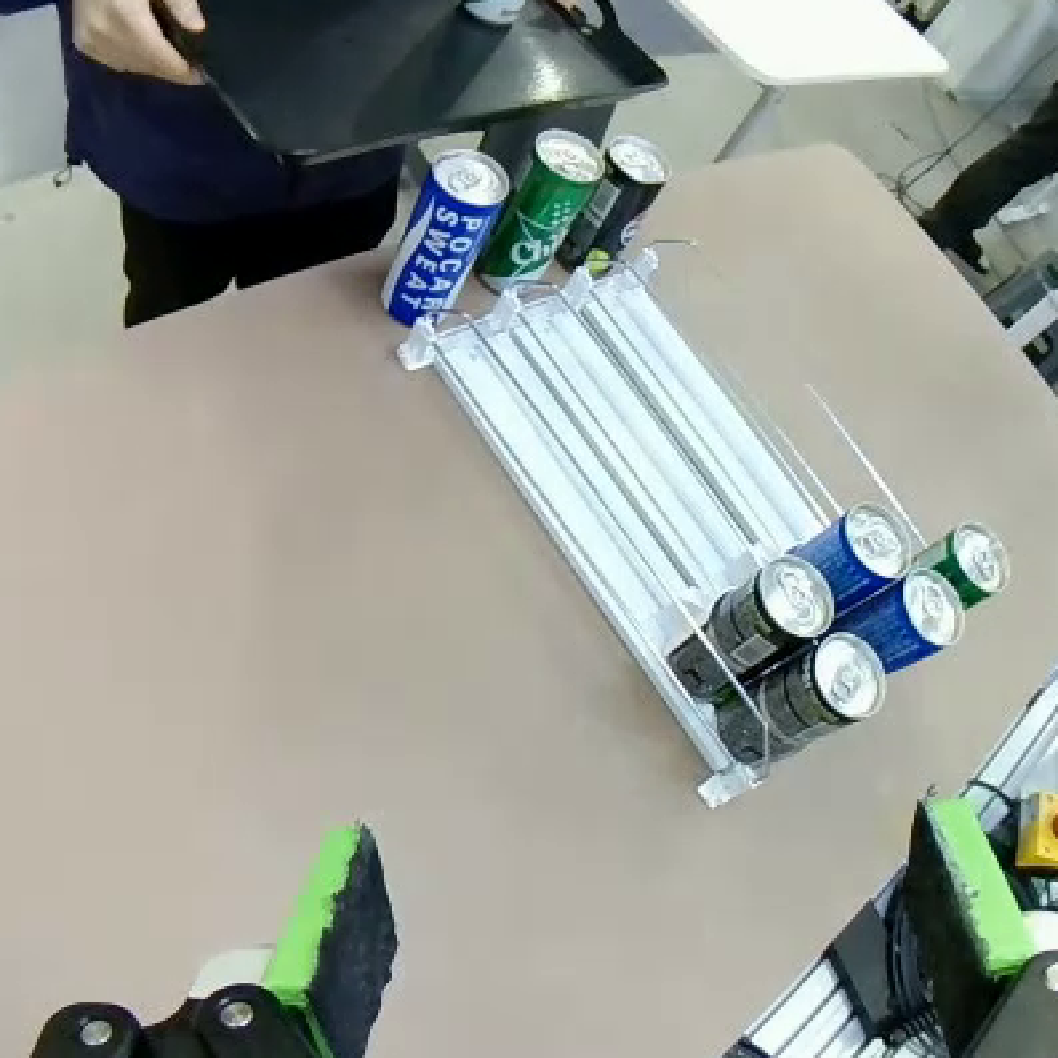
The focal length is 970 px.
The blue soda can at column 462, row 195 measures 2 in across.
